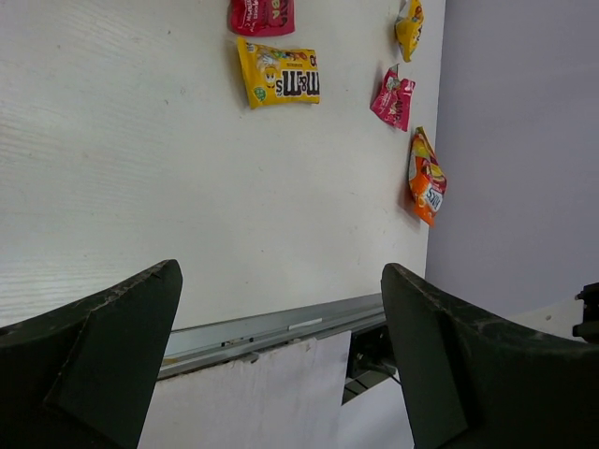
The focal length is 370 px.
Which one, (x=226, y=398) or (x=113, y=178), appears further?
(x=226, y=398)

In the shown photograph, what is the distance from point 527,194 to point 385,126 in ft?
1.222

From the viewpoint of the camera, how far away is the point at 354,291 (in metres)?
0.562

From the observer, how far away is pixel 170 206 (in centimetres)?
30.4

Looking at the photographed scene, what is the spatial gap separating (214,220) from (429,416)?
0.274m

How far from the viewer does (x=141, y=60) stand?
27.6 centimetres

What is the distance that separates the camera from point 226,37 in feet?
1.105

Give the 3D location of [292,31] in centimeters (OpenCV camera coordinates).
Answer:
(0.0, -21.9, 40.7)

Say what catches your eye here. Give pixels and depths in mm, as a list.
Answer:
- pink packet (394,98): 600 mm

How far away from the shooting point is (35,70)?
0.732 ft

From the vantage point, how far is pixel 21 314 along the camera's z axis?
0.227 meters

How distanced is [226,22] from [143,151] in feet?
0.495

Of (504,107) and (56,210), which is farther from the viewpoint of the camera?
(504,107)

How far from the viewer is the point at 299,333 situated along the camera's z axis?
46.4 centimetres

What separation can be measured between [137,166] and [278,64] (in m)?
0.177

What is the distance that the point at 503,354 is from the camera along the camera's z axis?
0.063 m

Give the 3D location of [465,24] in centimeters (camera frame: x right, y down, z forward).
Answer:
(39.8, -46.8, 83.6)

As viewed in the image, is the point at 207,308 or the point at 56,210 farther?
the point at 207,308
